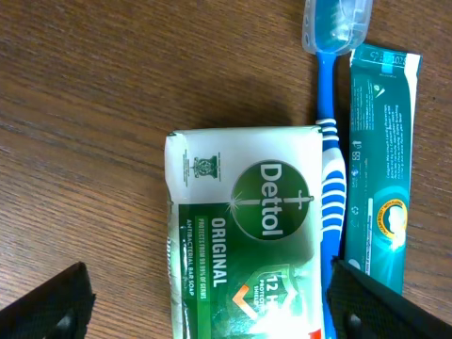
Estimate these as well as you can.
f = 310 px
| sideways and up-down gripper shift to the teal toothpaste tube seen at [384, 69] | 7.2 centimeters right, 5.5 centimeters up |
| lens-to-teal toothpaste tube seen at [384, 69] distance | 12.5 centimeters |
